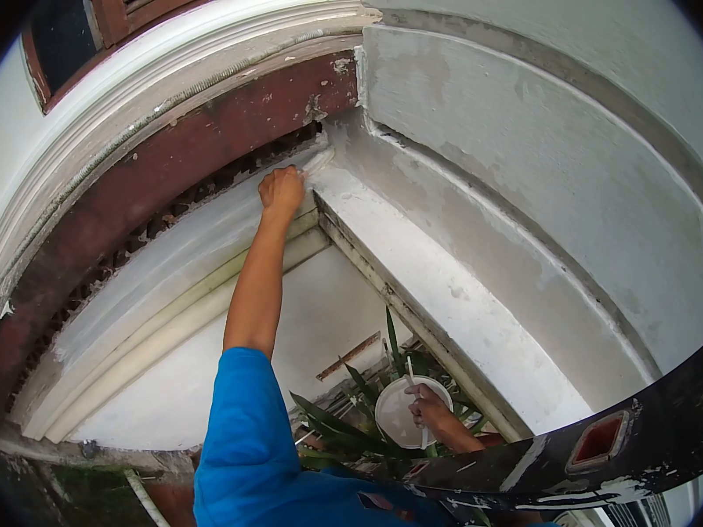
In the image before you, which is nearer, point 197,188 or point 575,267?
point 575,267

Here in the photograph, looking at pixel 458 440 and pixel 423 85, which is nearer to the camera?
pixel 423 85

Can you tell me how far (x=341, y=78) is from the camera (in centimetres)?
32.4

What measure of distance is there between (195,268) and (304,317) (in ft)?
2.481

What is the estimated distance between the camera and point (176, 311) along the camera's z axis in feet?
1.972

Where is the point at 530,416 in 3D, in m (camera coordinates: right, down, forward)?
(0.276, 0.235, 0.299)

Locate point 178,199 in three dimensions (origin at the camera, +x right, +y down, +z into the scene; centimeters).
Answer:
(-36.0, -13.5, 46.7)

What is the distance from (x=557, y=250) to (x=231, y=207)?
602 mm

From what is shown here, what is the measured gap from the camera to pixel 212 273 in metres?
0.582

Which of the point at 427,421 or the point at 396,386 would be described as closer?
the point at 427,421

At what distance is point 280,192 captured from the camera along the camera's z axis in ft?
1.476

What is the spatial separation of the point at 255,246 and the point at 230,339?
0.492 ft

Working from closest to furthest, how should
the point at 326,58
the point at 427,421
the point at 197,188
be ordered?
the point at 326,58 < the point at 427,421 < the point at 197,188

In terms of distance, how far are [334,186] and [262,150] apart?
0.180 metres

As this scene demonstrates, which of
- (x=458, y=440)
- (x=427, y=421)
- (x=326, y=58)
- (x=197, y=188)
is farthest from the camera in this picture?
(x=197, y=188)

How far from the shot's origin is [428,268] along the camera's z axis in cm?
45.3

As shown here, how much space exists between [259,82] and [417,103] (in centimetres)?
20.5

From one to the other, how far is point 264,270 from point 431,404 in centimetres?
34.2

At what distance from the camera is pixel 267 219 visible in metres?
0.430

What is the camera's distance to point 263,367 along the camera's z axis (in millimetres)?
305

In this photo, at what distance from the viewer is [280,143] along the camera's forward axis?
21.10 inches

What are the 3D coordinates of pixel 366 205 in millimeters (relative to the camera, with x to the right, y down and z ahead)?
(31, -121, 547)

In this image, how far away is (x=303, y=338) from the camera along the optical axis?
4.542ft
